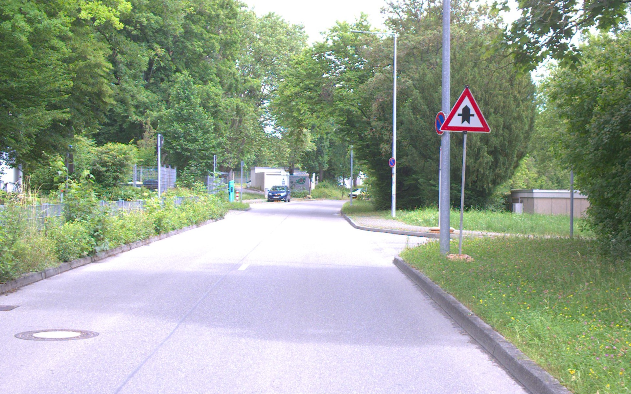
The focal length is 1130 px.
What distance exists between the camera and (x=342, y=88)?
6131 centimetres

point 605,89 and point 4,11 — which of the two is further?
point 4,11

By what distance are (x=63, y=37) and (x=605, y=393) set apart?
118ft

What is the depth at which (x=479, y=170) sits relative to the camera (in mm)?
52378

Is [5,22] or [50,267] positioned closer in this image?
[50,267]

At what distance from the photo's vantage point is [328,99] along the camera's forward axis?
206 feet

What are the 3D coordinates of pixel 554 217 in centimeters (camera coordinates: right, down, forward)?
(903, 92, 4223)

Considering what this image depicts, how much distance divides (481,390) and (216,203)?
33301mm

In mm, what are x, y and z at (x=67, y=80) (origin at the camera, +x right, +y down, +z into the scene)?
(-7794, -3548, 35636)

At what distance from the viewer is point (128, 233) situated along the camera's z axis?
23.4 metres

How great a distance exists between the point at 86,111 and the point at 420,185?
28.0m

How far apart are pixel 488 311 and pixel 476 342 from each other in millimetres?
924

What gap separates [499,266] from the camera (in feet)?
57.1

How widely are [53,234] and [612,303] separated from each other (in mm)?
9512

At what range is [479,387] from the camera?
8.48 meters

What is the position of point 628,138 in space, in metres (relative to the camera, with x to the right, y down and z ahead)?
(5.30, -0.92, 18.93)

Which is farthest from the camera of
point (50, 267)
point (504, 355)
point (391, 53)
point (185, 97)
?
point (185, 97)

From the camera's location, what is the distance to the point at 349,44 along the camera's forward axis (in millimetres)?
60998

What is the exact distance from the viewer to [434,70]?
53.7 meters

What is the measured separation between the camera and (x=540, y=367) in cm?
871

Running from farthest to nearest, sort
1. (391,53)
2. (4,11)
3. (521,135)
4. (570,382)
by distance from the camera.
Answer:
1. (391,53)
2. (521,135)
3. (4,11)
4. (570,382)

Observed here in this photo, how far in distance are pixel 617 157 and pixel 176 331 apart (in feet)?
36.8

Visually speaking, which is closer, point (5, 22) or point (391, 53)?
point (5, 22)
